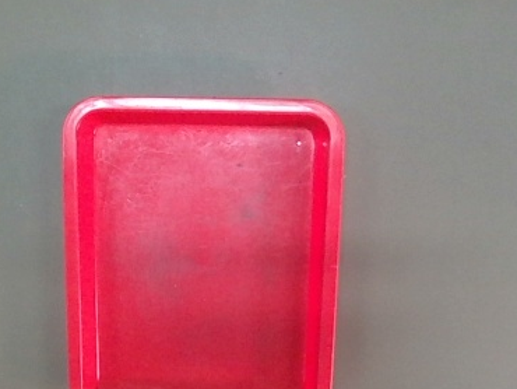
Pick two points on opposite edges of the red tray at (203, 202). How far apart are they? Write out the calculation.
True size ≈ 26.4 cm
Edges: (66, 263), (337, 267)
Size in the image = √((337 - 66)² + (267 - 263)²) = 271 px
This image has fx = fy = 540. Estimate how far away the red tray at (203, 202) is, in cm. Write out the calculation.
Depth = focal length · true size / size in the image = 540 · 26.4 / 271 = 52.6 cm
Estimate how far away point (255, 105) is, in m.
0.508
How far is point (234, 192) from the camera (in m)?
0.541
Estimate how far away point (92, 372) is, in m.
0.563
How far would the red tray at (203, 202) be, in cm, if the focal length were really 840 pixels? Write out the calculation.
Depth = focal length · true size / size in the image = 840 · 26.4 / 271 = 81.8 cm
